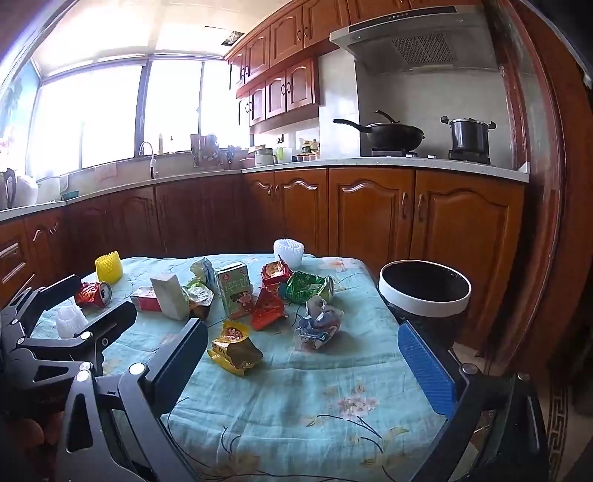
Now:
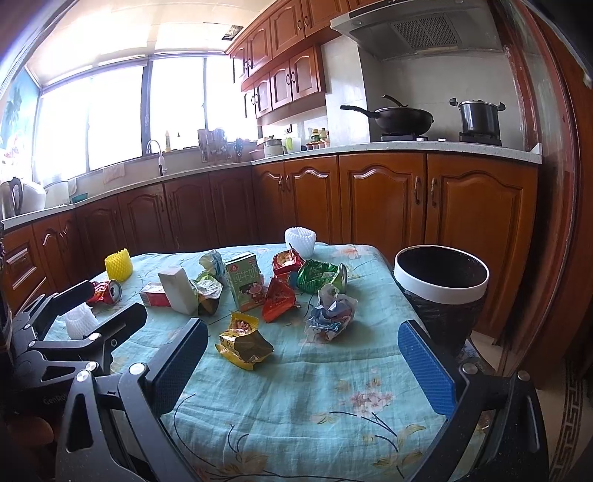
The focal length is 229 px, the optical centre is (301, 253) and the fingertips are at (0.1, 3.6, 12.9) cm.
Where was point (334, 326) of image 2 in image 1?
[321, 335]
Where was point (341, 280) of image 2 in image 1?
[328, 292]
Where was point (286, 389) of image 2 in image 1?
[276, 393]
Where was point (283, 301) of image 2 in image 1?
[272, 311]
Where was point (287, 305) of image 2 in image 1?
[276, 315]
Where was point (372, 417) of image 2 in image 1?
[358, 420]
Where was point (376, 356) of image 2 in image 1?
[362, 364]
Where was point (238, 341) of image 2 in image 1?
[230, 348]
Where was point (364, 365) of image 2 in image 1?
[349, 372]
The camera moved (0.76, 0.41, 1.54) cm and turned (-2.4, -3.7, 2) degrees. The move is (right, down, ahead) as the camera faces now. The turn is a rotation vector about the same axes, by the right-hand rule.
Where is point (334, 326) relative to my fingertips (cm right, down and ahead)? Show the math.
In image 1: (321, 335)
Lens distortion: small
Without the rotation = (321, 335) rotated by (2.4, 3.7, -2) degrees = (338, 324)
Shift in x = 338 - 334 = 4 px, too small to triangulate
Depth ~ 26.6 cm
Right of the camera ~ 4.0 cm
Down from the camera ~ 8.8 cm
From the fingertips = (right, down, depth) - fingertips = (4.0, 8.8, 26.6) - (0.1, 3.6, 12.9) = (3.9, 5.2, 13.7) cm
If I closed now, would that point be between the fingertips? no
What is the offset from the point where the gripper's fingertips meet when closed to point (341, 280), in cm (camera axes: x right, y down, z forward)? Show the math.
In image 1: (328, 292)
Lens distortion: small
Without the rotation = (328, 292) rotated by (2.4, 3.7, -2) degrees = (344, 281)
Shift in x = 344 - 341 = 3 px, too small to triangulate
Depth ~ 36.1 cm
Right of the camera = (x - centre x) * depth / focal length = (341 - 301) * 36.1 / 229 = 6.3 cm
Down from the camera = (y - centre y) * depth / focal length = (280 - 253) * 36.1 / 229 = 4.3 cm
From the fingertips = (right, down, depth) - fingertips = (6.3, 4.3, 36.1) - (0.1, 3.6, 12.9) = (6.2, 0.7, 23.2) cm
If I closed now, would that point be between the fingertips? no
